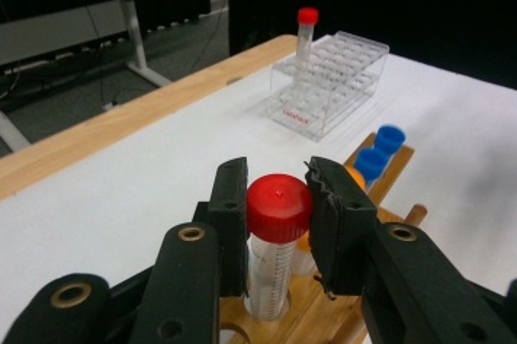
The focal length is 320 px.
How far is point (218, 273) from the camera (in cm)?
6.6
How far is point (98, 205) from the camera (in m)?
0.300
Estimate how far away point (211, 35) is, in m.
2.309
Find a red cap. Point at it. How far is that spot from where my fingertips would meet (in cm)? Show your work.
Where the fingertips would meet: at (275, 195), depth ≈ 11.4 cm
Red cap: at (279, 199), depth ≈ 9.1 cm
Ahead = object depth − fingertip depth = 9.1 − 11.4 = -2.3 cm
Right of the fingertips ≈ -0.1 cm
Down from the fingertips ≈ 0.0 cm
Distance = √(ahead² + right² + down²) = √((-2.3)² + (-0.1)² + 0.0²) = 2.3 cm
